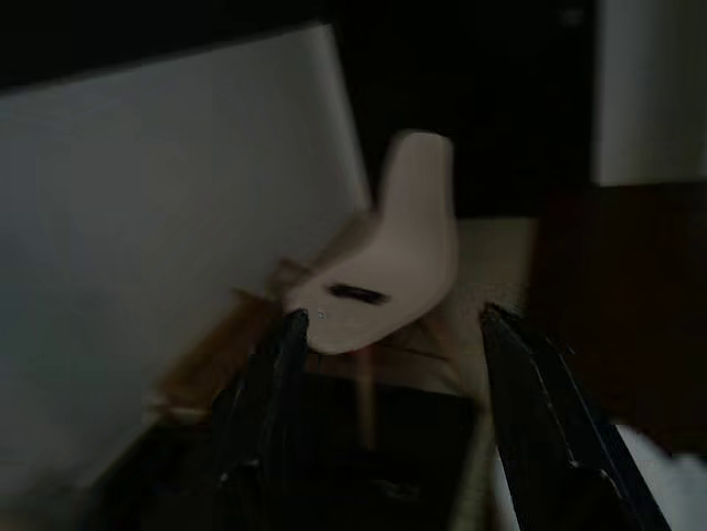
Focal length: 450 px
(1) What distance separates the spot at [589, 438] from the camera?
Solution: 68 mm.
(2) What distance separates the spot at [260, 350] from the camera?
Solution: 88 mm.
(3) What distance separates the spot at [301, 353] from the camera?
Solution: 99 mm.
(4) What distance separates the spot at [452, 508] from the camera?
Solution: 845 mm.
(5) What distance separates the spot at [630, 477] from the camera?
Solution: 64 mm.
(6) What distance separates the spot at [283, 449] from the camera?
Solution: 78 mm.
